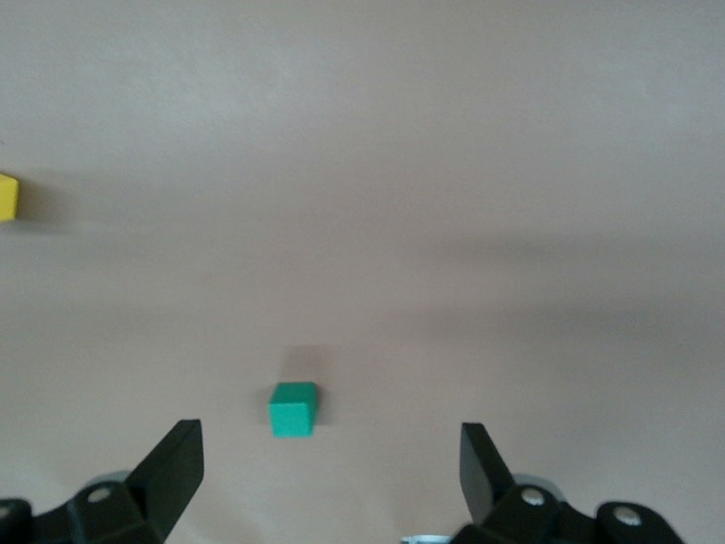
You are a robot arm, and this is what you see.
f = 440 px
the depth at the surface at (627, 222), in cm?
49.5 cm.
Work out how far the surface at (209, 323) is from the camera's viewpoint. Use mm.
554 mm.
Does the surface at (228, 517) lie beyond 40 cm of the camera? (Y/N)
Y.
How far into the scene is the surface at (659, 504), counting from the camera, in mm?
607 mm.
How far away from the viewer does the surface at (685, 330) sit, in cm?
52.9 cm.
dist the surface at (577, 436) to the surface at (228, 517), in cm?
51.1 cm.
